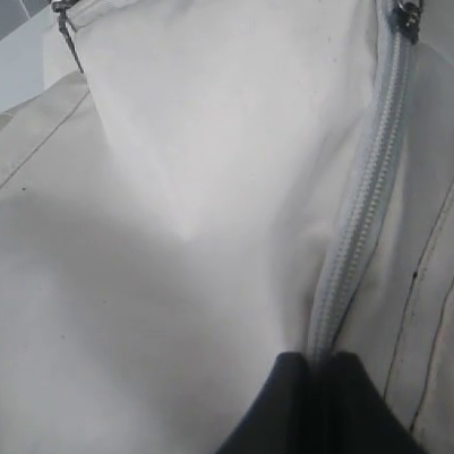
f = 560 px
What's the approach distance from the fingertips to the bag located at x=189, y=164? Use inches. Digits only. 5.2
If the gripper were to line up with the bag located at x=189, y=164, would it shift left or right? left
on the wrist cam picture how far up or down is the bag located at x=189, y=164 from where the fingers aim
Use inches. 0.8 up
